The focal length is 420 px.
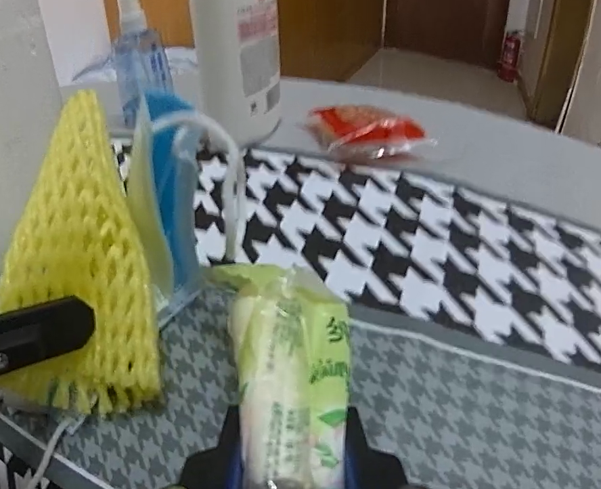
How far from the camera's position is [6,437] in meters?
0.129

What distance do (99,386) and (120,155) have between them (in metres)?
0.226

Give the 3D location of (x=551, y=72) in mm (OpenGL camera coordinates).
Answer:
(1523, 1121, -2061)

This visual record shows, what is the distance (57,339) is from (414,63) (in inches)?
138.22

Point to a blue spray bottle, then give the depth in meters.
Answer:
[138, 53], 0.302 meters

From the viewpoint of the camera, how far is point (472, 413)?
0.140 m

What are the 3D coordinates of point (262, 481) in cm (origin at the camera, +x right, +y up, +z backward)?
(-0.8, -5.2, -8.1)

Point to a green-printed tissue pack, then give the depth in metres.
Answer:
[291, 365], 0.106 metres

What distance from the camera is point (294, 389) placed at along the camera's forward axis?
0.327ft

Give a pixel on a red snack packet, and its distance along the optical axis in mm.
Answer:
[365, 129], 267 mm

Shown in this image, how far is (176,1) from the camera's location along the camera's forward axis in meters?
1.242

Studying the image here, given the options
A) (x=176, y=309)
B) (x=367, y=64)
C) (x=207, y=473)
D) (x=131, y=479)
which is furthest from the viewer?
(x=367, y=64)

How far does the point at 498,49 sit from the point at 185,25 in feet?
9.431

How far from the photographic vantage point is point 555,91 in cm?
211.2

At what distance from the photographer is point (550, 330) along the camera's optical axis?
0.169 meters

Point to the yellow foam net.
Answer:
(80, 263)

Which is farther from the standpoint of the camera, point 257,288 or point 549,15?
point 549,15

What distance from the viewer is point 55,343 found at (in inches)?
4.42

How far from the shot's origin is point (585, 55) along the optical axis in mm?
1365

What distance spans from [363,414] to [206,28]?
0.236m

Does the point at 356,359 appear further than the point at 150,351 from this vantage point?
Yes

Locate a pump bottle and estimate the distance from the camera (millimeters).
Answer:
(237, 40), 242 millimeters
